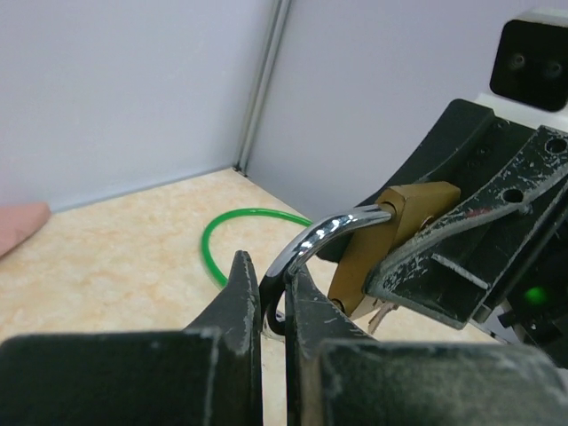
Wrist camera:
How far into the scene is the spot at (200,219), counting from the camera? Use metres. Just the number.
0.694
How far into the scene is the spot at (451,187), counting from the camera? Use metres. Just the number.
0.174
How far into the scene is the spot at (544,112), counting from the camera? Use metres. Just the number.
0.197
How far into the scene is the spot at (498,235), counting from the camera? Use metres. Just the number.
0.174
How far into the scene is the spot at (372,129), counting from the camera? Use metres. Just the number.
0.755
How far into the scene is the spot at (396,267), counting from the camera? Use metres. Just the number.
0.142
the camera and the spot at (186,70) more than 0.3 meters apart? True or false?
true
